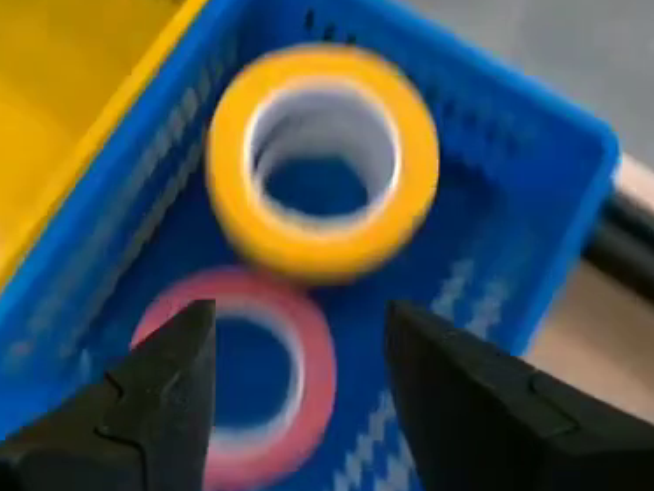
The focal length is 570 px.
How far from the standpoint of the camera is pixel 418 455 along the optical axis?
0.093 metres

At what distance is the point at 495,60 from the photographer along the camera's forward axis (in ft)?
0.509

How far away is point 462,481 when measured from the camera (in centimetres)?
7.9

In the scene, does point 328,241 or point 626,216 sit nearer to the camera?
point 328,241

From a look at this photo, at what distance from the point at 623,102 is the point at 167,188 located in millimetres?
1104

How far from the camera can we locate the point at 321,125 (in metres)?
0.166

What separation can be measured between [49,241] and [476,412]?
103 millimetres

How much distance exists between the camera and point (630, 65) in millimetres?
1097

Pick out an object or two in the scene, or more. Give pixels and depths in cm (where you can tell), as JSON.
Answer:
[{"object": "blue basket", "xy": [525, 135], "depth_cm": 16.9}, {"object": "pink tape roll", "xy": [244, 372], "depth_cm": 17.6}, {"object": "yellow tape roll", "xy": [323, 162]}]

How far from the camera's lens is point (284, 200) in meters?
0.195

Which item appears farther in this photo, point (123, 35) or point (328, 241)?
point (123, 35)

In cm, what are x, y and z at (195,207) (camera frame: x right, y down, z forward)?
(-4.5, -1.3, 19.0)

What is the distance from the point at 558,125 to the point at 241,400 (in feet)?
0.396

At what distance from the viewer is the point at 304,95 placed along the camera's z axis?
5.95 inches

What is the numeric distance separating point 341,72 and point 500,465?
0.111 m

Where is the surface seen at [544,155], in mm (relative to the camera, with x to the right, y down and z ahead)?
(61, -26, 170)

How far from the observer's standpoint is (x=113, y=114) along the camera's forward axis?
0.136 m

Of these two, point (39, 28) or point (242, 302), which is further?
point (39, 28)
